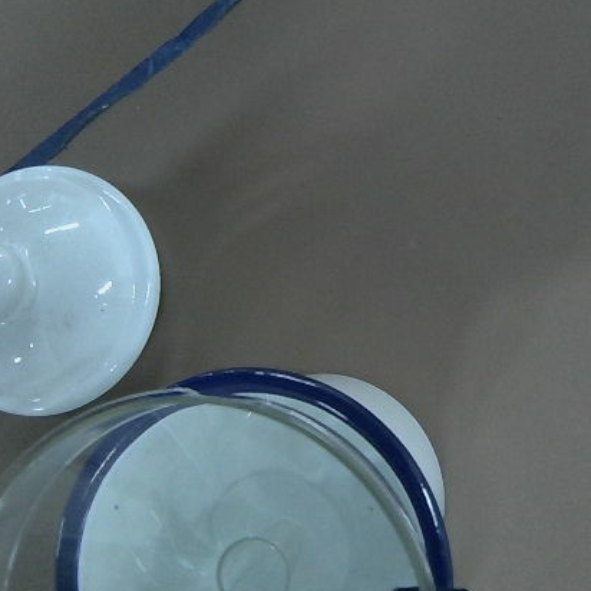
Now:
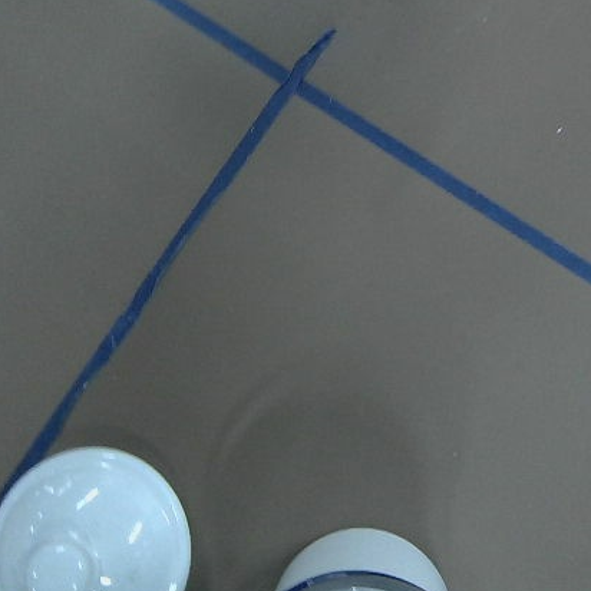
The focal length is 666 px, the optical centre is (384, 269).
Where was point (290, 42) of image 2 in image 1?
out of view
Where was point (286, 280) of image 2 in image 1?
[375, 53]
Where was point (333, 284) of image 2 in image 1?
[431, 75]
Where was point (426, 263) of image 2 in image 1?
[562, 83]
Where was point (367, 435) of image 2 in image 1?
[410, 274]
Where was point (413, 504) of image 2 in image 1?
[438, 379]
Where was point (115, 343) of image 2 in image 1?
[153, 69]
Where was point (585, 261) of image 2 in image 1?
out of view
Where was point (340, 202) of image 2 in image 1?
out of view
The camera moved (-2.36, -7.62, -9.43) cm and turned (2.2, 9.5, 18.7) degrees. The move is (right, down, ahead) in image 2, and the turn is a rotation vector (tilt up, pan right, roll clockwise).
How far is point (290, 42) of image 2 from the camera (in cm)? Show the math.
Match in image 1: out of view, so can't triangulate
Depth ~ 40.1 cm
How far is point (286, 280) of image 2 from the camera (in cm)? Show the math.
Match in image 1: (375, 53)
Lens distortion: small
Corrected for the turn = (375, 53) rotated by (-2.2, -9.5, -18.7) degrees = (200, 108)
Parallax in y = 108 - 280 = -172 px
Pixels from centre = 108 - 269 = -161 px
Depth = (focal length * move down - pixels from centre * move ahead) / parallax = (666 * (-7.62) - (-161) * (-9.43)) / (-172) = (-5074.92 - 1518.23) / (-172) = -6593.15 / (-172) = 38.3 cm
